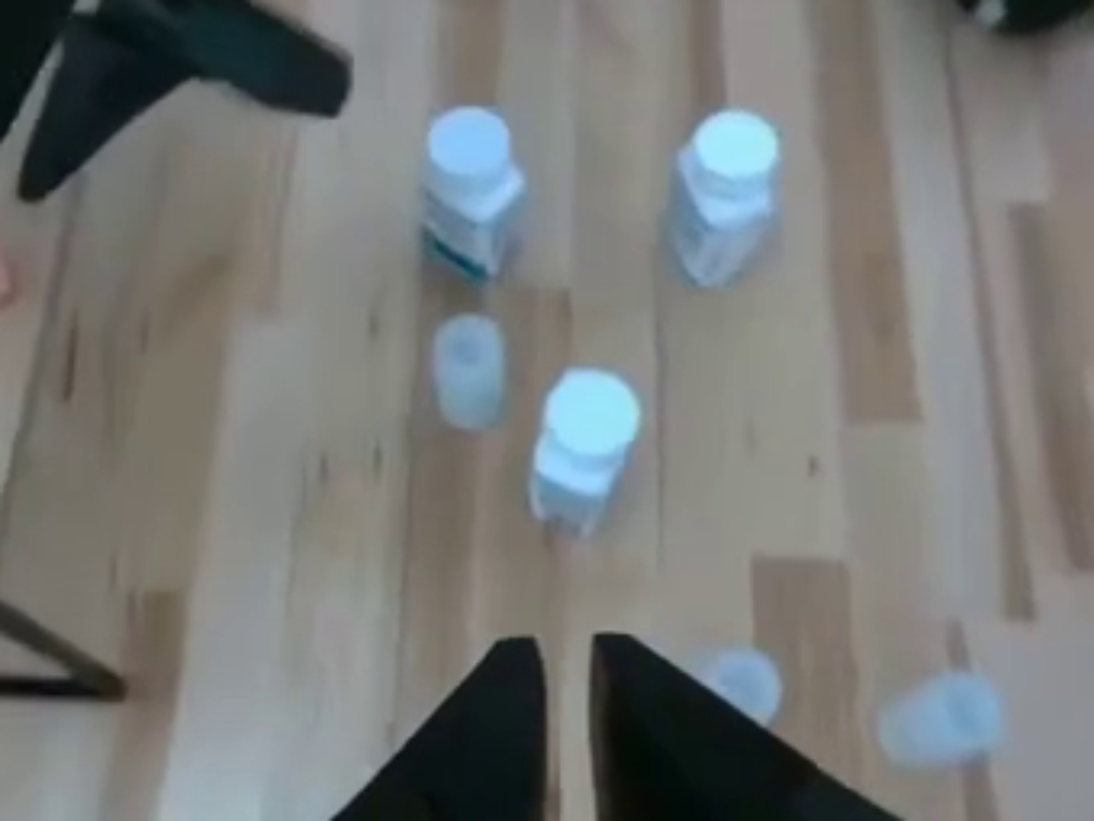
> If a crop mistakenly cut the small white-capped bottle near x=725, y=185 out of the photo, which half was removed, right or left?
Right.
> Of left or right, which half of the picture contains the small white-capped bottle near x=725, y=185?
Right.
